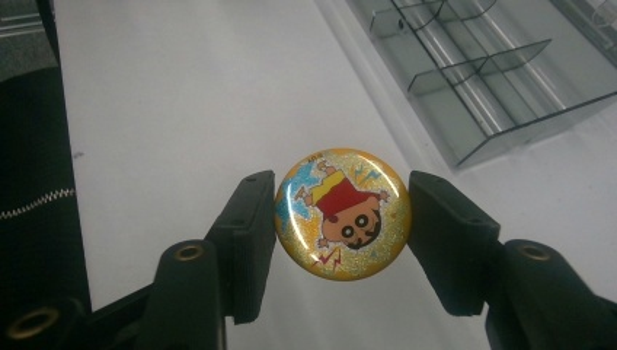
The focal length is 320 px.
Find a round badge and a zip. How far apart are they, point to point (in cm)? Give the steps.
Round badge: at (341, 201), depth ≈ 8.5 cm
Zip: at (60, 193), depth ≈ 17.4 cm
Gap across the image ≈ 14.6 cm
Depth gap = 17.4 - 8.5 = 8.9 cm
Distance = √(gap across the image² + depth gap²) = √(14.6² + 8.9²) = 17.1 cm
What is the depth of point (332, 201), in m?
0.09
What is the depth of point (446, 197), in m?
0.08
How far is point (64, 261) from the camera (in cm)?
15.8
